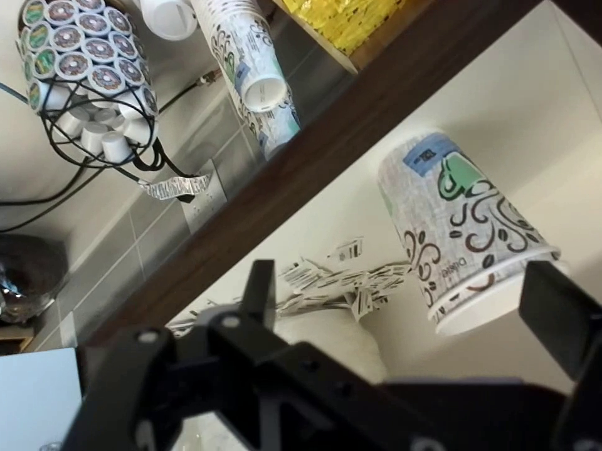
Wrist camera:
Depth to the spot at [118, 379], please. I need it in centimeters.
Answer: around 9.4 cm
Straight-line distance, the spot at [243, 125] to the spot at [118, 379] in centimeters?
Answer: around 84.5 cm
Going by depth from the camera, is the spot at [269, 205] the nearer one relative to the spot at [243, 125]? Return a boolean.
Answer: true
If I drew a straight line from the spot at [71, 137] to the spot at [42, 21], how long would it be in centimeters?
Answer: around 17.6 cm
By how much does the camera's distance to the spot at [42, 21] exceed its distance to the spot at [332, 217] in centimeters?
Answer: around 33.4 cm
